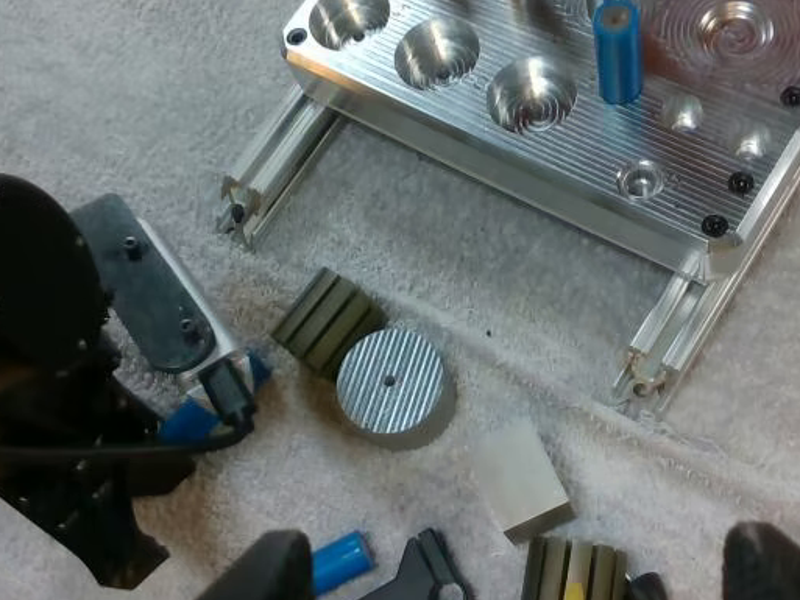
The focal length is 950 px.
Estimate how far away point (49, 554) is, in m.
0.450
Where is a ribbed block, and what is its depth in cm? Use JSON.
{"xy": [331, 323], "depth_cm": 43.0}
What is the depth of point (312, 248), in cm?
48.1
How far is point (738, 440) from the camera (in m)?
0.411
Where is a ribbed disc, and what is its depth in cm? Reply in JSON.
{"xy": [395, 384], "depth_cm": 41.8}
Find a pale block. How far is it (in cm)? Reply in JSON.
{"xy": [516, 477], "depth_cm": 38.6}
